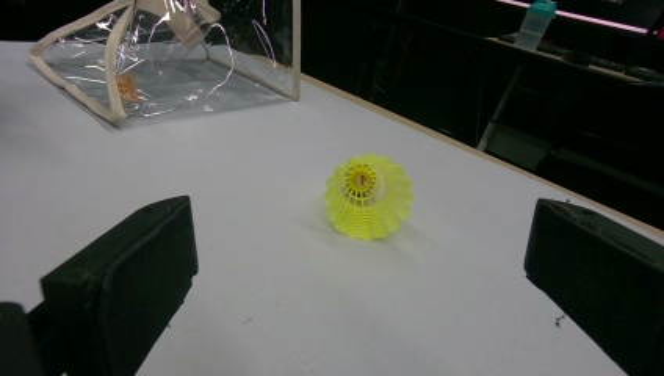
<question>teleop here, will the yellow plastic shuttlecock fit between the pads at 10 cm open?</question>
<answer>Yes</answer>
